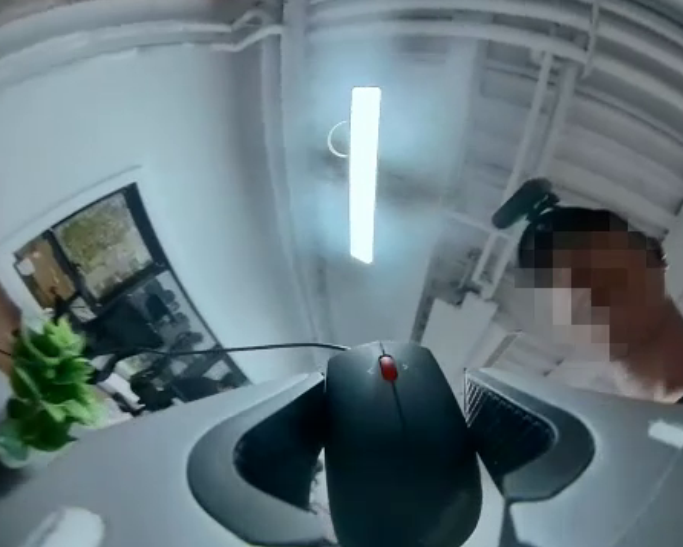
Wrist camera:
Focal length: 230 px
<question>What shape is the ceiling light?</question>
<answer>It is a long, narrow rectangle.</answer>
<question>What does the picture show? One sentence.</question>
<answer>A black computer mouse with a red scroll wheel sits between gripper jaws in a white room, with a green plant on the left, a bright light overhead and a person with a blurred face on the right.</answer>
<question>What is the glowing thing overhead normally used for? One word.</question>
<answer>Lighting</answer>
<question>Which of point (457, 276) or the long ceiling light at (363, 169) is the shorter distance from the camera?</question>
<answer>the long ceiling light at (363, 169)</answer>
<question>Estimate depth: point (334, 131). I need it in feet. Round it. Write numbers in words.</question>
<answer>seven feet</answer>
